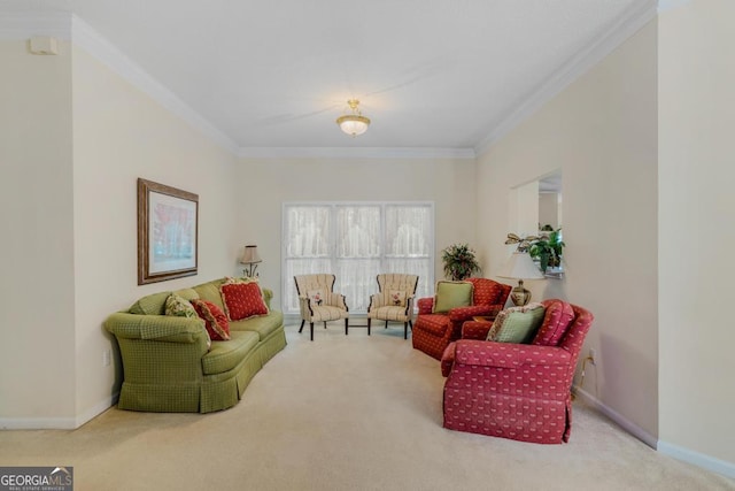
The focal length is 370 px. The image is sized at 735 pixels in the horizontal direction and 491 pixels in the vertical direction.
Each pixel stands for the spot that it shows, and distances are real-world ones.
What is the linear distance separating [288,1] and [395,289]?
425 centimetres

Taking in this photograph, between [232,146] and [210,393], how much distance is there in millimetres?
4166

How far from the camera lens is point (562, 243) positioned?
3656 mm

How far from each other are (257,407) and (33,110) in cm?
291

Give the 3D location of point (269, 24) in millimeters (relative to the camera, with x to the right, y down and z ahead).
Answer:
(-737, -1656, 2752)

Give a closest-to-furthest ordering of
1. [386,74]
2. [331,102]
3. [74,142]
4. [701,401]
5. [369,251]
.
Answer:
[701,401] < [74,142] < [386,74] < [331,102] < [369,251]

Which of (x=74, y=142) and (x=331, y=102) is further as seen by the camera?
(x=331, y=102)

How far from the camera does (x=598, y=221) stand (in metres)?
3.08

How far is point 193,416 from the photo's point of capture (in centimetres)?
300

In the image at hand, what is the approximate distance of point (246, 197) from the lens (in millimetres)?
6324

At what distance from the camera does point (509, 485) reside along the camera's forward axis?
214cm

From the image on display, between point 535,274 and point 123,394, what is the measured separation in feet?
12.7

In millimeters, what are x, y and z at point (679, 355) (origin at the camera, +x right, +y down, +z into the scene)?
(2049, 725, 2408)

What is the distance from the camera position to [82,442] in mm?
2598

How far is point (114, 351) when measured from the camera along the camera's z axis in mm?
3205

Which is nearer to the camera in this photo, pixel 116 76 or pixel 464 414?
pixel 464 414

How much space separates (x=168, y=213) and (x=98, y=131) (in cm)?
114

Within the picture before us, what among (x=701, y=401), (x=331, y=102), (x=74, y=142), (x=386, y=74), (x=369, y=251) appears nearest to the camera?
(x=701, y=401)

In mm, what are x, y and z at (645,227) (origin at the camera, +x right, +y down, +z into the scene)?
(1943, -128, 2557)

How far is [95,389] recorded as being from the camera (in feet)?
9.84

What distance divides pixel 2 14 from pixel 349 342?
15.5 feet

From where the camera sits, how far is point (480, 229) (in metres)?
6.15

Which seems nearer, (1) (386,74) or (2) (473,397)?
(2) (473,397)
